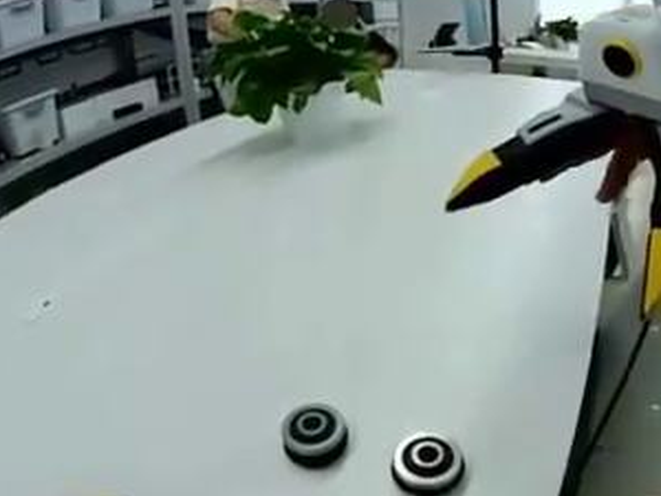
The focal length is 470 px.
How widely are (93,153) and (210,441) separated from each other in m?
2.516

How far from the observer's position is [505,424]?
279 millimetres

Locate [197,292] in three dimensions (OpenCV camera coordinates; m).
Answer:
(-0.144, 0.044, 0.487)

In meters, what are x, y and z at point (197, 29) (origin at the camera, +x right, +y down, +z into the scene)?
(-0.892, -1.395, 2.692)

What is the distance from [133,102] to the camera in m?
2.386

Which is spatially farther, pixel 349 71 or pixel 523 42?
pixel 523 42

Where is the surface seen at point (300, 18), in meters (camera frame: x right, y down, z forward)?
(-0.074, -0.459, 0.861)

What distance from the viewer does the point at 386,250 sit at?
0.510 m

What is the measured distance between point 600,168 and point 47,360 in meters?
0.815

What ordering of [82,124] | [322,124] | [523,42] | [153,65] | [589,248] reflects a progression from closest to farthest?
[589,248] < [322,124] < [82,124] < [153,65] < [523,42]

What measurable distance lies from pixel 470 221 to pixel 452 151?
0.950 ft

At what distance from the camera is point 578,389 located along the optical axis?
293mm

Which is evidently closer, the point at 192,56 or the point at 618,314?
the point at 618,314

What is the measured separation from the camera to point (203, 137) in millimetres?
1166

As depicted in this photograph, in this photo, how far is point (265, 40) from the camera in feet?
2.850

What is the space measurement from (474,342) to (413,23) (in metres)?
5.350

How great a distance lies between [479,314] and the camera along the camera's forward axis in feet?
1.269

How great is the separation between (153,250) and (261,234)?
0.152 metres

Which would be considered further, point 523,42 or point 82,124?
point 523,42

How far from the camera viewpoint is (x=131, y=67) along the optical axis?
100.98 inches

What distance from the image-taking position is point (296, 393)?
13.22 inches

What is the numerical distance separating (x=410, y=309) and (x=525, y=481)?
0.196 m

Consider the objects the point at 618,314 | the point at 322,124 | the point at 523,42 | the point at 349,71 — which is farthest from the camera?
the point at 523,42
